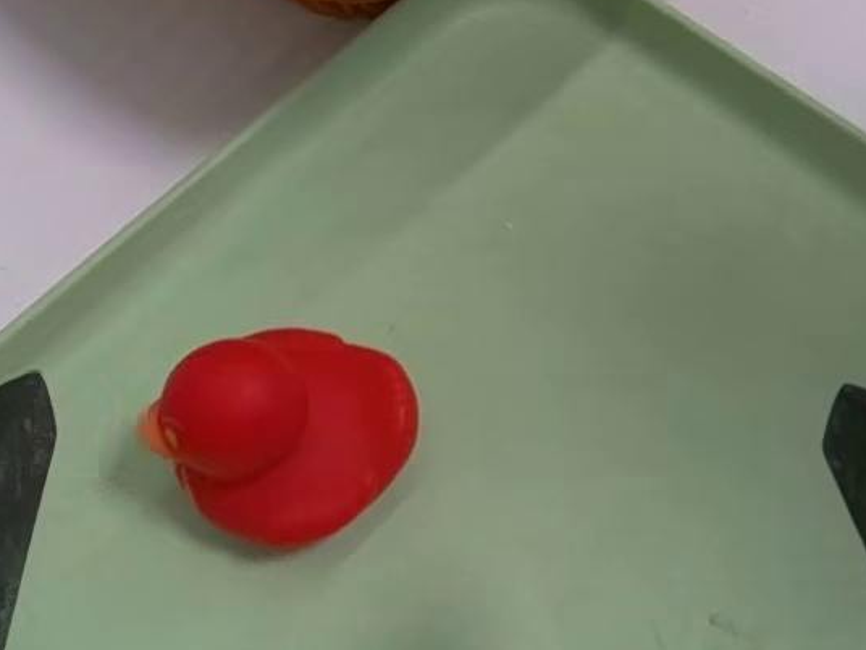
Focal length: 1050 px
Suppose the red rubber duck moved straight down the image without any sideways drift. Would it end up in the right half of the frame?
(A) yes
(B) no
(B)
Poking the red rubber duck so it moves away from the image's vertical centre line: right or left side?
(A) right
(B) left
(A)
